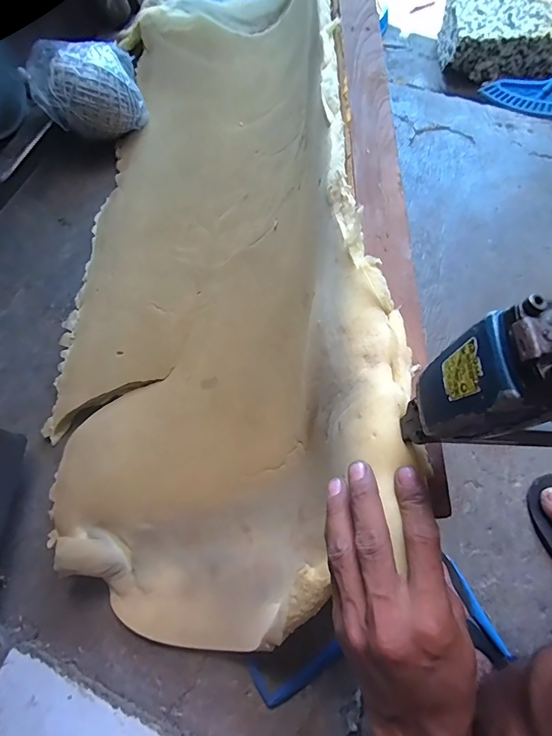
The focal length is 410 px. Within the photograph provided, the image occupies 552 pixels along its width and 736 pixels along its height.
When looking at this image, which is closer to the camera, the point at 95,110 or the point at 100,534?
the point at 100,534

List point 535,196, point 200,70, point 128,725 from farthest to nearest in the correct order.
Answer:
point 200,70
point 535,196
point 128,725

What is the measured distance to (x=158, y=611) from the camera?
20.95 inches

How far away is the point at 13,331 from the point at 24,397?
0.448 ft

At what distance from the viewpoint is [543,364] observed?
0.160m

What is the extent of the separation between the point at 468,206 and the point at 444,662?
2.445 feet

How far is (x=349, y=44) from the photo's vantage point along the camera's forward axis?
461 mm

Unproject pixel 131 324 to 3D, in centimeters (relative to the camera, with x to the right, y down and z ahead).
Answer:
(-23.8, -7.2, 67.1)

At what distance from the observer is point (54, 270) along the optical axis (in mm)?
763

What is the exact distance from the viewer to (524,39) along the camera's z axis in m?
0.955

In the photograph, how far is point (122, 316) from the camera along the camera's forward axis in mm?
678

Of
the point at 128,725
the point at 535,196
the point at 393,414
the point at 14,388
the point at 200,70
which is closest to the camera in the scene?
the point at 393,414

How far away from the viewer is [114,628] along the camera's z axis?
54.1 centimetres

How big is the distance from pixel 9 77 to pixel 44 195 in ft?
0.757

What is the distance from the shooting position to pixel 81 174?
83.5cm

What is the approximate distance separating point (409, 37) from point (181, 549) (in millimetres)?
1380

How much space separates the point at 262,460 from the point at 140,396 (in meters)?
0.230

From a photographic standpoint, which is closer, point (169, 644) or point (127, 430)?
point (169, 644)

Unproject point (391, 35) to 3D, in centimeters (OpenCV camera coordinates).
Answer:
(32.2, -92.4, 113.1)

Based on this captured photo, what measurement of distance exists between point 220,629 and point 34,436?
38.7 cm

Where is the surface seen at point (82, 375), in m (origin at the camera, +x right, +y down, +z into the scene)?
(-0.309, 0.012, 0.652)

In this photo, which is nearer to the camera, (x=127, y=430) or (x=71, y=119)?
(x=127, y=430)

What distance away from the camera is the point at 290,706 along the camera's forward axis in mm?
507
